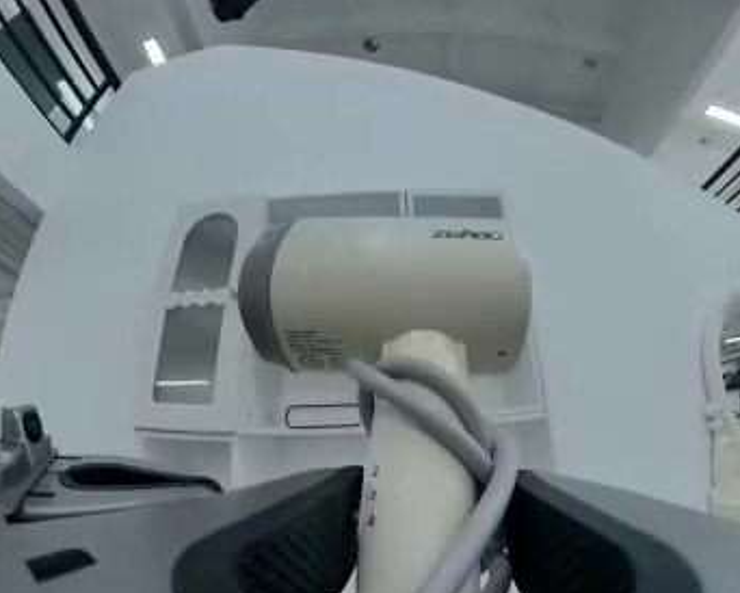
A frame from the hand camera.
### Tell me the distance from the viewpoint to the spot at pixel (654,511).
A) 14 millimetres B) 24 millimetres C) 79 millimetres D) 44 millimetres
D) 44 millimetres

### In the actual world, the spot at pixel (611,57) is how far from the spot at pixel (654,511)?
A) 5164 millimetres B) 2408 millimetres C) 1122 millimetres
A) 5164 millimetres

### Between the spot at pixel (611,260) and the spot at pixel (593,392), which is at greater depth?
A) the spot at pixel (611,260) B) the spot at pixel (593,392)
A) the spot at pixel (611,260)

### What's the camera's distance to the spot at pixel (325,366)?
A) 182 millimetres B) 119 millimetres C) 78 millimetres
B) 119 millimetres

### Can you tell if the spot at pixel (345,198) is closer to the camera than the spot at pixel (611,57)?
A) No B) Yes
B) Yes

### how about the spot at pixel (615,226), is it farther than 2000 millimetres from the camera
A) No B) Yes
A) No

